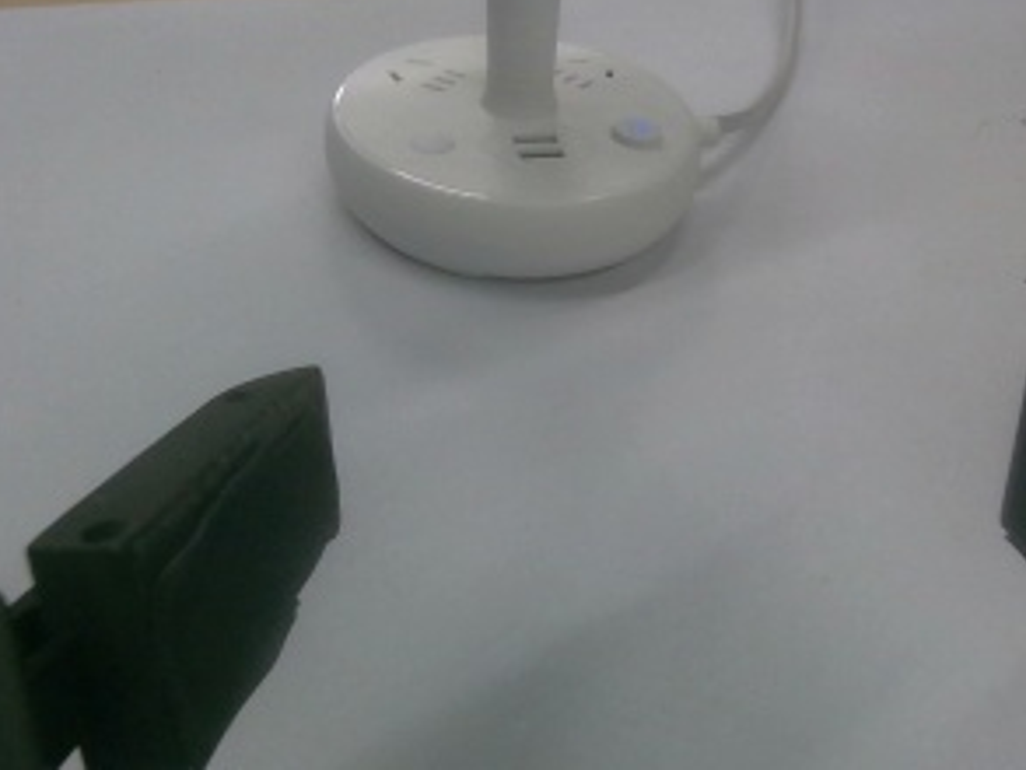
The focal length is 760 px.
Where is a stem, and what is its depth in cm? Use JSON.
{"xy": [523, 19], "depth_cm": 21.3}
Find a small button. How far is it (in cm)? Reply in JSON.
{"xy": [639, 134], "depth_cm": 22.8}
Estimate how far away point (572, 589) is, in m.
0.15
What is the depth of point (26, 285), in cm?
19.6
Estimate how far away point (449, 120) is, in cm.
22.6
